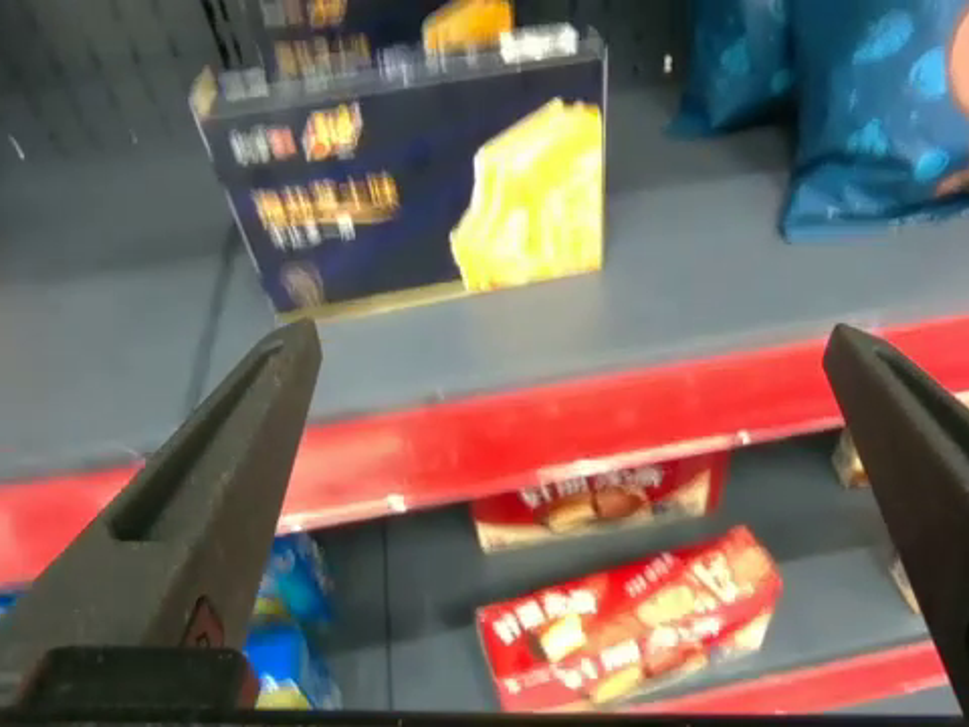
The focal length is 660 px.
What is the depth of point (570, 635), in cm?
51.3
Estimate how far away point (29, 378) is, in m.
0.31
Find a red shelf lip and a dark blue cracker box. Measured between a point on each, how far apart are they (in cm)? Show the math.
Red shelf lip: at (455, 451), depth ≈ 29.3 cm
Dark blue cracker box: at (408, 170), depth ≈ 28.8 cm
Difference across the image ≈ 12.5 cm
Depth difference = 29.3 - 28.8 = 0.5 cm
Total distance = √(difference across the image² + depth difference²) = √(12.5² + 0.5²) = 12.5 cm
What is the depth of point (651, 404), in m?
0.30
